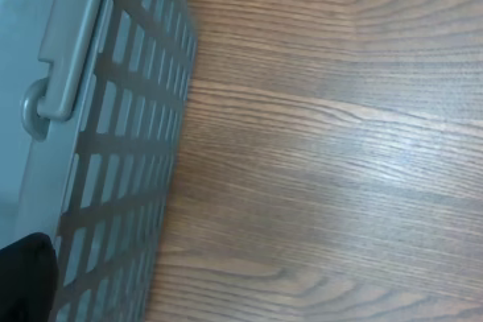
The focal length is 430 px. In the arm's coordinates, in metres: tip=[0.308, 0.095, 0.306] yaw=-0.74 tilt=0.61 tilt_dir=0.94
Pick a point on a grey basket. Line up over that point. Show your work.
Grey basket: pixel (24, 38)
Spot straight below the gripper: (297, 193)
Error right in the image ≈ -0.282 m
Error up in the image ≈ 0.153 m
Image right, in the arm's axes = (cos(yaw), sin(yaw)) = (cos(-0.74), sin(-0.74)) = (0.738, -0.674)
Image up, in the arm's axes = (-sin(yaw), cos(yaw)) = (0.674, 0.738)
Move = error right × image right + error up × image up = -0.282 × (0.738, -0.674) + 0.153 × (0.674, 0.738) = (-0.105, 0.303) m
Goal = tip + move = (0.308, 0.095) + (-0.105, 0.303) = (0.203, 0.398) m
Length of the move = √((-0.105)² + 0.303²) = 0.321 m
Lined up to begin with (within 0.02 m)? 0.321 ≥ 0.02, so no
